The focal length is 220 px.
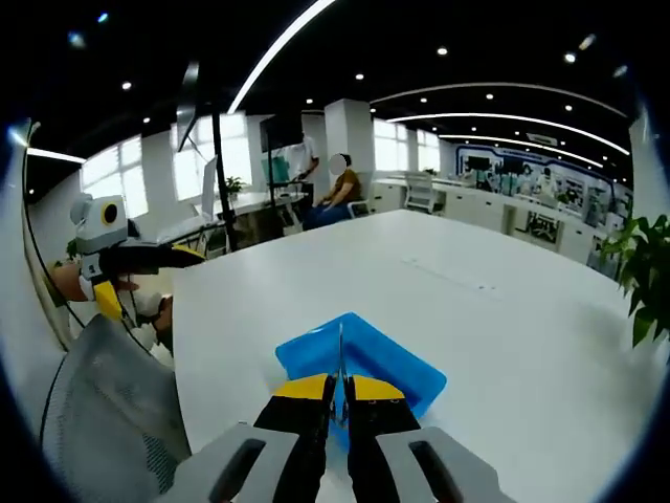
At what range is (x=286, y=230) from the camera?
8.332 feet

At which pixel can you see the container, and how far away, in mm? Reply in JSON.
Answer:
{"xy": [403, 372], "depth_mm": 232}

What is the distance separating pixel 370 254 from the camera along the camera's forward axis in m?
0.63

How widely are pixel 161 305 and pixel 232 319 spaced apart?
2.247 ft

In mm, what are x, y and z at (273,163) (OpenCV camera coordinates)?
(-569, -922, 1738)

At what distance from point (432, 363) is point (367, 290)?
21.5cm

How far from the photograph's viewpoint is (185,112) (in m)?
0.51

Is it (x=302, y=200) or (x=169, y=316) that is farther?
(x=302, y=200)

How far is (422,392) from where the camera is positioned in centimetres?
20.8

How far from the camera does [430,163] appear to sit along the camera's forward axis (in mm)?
5997

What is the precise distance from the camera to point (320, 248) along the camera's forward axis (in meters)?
0.69

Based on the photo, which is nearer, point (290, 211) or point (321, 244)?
point (321, 244)

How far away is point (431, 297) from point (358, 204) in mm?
1994

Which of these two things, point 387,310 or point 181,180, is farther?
point 181,180

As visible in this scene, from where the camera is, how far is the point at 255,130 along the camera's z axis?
3548 mm

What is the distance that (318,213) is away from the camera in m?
2.20

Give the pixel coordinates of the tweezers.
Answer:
[340, 367]

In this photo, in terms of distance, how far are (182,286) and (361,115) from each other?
14.079 feet

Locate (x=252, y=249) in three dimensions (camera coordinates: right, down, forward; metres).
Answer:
(-0.296, -0.064, 0.725)
